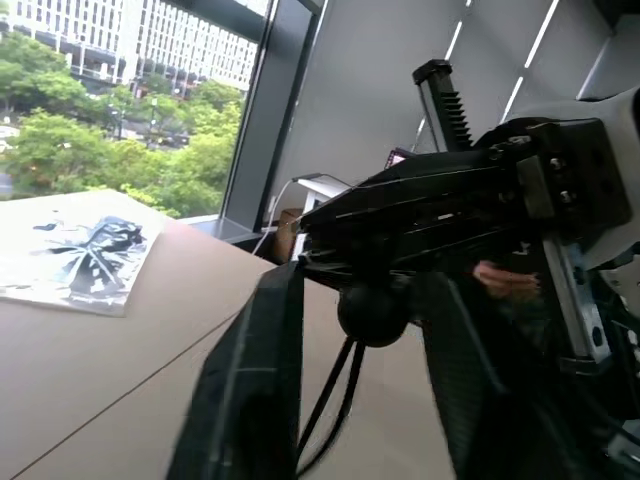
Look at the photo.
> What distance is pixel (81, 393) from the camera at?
About 0.308 metres
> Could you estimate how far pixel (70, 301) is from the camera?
About 0.402 metres
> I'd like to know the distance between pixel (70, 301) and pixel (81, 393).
About 0.130 metres
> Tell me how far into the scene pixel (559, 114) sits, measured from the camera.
About 0.136 metres
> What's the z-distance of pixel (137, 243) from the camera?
About 0.561 metres
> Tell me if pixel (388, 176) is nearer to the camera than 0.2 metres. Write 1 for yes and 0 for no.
1
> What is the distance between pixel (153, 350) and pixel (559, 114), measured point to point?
About 0.376 metres
